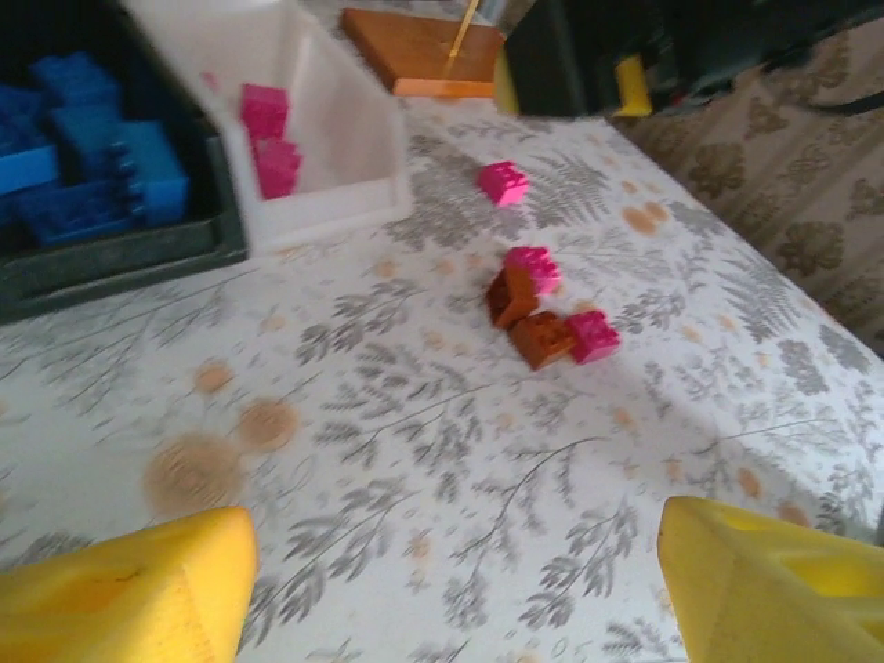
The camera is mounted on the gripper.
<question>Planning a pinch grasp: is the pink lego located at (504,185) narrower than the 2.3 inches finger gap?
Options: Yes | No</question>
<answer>Yes</answer>
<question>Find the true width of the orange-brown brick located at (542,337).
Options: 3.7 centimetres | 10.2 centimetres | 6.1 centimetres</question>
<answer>3.7 centimetres</answer>
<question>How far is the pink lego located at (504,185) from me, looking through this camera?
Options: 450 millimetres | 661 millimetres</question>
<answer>450 millimetres</answer>
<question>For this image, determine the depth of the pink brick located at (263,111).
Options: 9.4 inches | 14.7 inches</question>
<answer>14.7 inches</answer>
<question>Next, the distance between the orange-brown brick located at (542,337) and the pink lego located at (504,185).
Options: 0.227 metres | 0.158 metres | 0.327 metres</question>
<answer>0.158 metres</answer>
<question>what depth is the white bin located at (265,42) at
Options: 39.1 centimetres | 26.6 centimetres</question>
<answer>39.1 centimetres</answer>
